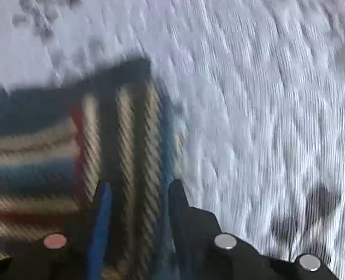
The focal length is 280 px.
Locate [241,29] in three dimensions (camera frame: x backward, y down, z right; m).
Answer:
(-0.226, -0.094, 0.061)

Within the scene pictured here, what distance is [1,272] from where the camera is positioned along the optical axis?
0.06 m

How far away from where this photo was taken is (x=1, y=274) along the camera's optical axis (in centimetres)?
6.3

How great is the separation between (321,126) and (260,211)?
0.235 feet

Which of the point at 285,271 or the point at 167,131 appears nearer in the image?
the point at 285,271

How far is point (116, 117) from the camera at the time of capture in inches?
7.26

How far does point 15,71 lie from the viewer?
0.33 m

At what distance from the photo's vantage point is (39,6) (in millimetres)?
365

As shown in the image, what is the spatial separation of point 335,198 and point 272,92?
0.09m

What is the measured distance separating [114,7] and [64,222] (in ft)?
0.79

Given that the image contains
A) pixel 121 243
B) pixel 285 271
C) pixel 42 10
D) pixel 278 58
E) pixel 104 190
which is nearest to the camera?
pixel 285 271

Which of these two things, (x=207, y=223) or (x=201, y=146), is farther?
(x=201, y=146)

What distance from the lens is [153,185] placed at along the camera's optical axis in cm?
16.3

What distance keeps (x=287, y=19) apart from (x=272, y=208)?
0.505 feet

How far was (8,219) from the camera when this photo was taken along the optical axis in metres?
0.18

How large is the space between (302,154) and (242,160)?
0.04 meters

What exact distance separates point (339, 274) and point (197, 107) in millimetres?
161

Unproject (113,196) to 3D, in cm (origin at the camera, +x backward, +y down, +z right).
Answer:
(-16.6, 3.5, -3.5)

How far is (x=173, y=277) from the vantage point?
16.1 cm

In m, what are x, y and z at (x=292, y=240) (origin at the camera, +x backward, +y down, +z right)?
(-0.164, 0.066, 0.079)

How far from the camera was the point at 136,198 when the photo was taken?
16.2 centimetres

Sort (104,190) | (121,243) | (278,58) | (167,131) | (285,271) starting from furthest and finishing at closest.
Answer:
(278,58) > (167,131) > (121,243) > (104,190) > (285,271)

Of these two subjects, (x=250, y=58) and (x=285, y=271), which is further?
(x=250, y=58)
